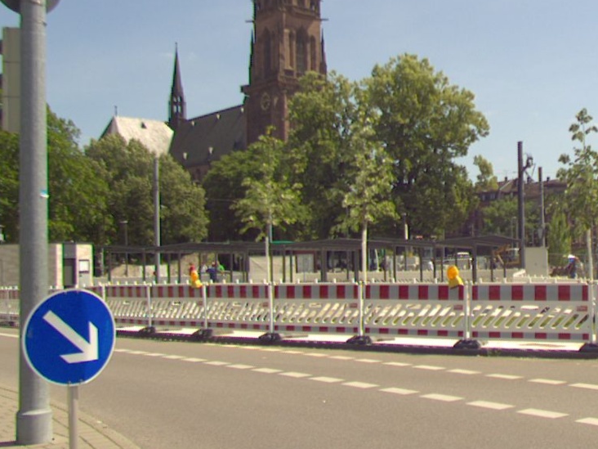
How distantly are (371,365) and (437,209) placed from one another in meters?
60.7

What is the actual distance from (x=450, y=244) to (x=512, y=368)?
1950 cm

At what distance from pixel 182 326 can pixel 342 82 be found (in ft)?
210

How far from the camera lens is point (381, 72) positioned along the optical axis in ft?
243

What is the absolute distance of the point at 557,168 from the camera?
71.2 ft

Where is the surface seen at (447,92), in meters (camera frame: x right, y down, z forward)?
(14.20, -12.18, 76.47)

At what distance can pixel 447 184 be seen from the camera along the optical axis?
7435cm

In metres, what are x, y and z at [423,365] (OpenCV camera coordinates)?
(1.83, 1.99, 11.77)

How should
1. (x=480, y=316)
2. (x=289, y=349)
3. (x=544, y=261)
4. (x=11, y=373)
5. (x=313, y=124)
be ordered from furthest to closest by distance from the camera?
(x=313, y=124), (x=544, y=261), (x=480, y=316), (x=289, y=349), (x=11, y=373)

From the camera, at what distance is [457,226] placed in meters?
76.7

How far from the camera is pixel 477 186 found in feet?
247

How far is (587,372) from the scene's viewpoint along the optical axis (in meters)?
10.3

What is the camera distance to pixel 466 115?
237ft

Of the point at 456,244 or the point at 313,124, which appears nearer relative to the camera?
the point at 456,244

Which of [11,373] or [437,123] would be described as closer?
[11,373]

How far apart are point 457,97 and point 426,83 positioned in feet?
10.0

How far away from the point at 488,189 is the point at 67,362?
65.1m

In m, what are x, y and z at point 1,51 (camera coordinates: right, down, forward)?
(-2.24, -1.30, 6.84)

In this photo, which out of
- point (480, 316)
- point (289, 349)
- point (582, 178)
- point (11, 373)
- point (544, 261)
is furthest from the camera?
point (544, 261)

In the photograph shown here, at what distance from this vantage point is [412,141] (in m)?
72.9

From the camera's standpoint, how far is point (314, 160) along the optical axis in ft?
260

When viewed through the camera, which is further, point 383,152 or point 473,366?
point 383,152

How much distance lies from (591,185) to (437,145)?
5448 centimetres
